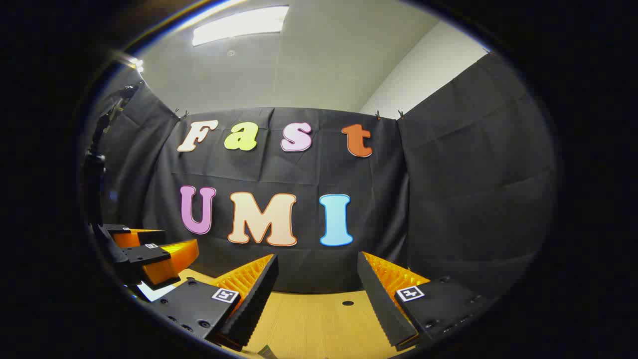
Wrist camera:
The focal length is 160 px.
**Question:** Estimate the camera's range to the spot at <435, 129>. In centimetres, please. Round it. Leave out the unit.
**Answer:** 20

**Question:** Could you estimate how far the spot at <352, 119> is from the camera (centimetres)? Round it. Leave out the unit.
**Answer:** 27

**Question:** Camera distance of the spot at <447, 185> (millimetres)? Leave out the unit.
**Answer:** 175

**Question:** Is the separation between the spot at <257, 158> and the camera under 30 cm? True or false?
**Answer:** true

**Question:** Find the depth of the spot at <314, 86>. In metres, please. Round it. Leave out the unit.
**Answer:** 0.57

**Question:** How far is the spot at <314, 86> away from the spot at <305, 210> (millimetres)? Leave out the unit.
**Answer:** 629

